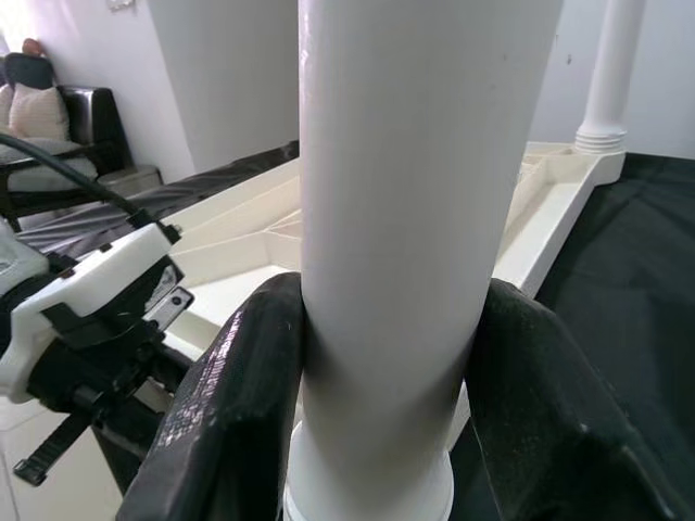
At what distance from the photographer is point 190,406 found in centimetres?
5.8

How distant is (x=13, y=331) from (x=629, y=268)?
38.0 centimetres

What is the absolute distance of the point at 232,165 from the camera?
701mm

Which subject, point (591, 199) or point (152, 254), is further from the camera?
point (591, 199)

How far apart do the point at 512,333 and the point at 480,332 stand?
0.40 inches

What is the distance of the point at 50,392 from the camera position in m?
0.188

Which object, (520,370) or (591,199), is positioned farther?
(591,199)

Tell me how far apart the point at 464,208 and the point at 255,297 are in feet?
0.128

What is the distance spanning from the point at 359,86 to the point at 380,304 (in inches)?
1.29

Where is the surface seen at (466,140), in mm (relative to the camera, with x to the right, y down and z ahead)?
(17, -16, 61)

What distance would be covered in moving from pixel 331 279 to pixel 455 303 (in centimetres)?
2.1

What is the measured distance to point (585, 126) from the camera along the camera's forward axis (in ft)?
1.415

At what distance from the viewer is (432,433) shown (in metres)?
0.083

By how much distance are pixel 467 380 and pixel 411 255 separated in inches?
1.39

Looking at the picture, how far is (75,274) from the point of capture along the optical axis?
0.530ft

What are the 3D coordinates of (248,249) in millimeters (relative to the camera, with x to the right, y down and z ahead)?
(-87, -3, 388)

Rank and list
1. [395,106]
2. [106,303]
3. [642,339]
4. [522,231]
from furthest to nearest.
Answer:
[522,231], [642,339], [106,303], [395,106]

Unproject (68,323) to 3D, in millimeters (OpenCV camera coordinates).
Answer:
(-105, 28, 163)

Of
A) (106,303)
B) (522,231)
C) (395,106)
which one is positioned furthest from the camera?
(522,231)

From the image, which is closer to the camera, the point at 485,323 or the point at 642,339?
the point at 485,323

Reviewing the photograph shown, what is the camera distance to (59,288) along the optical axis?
0.516 ft

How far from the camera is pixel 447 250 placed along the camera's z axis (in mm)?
66

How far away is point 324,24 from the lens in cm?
6.2
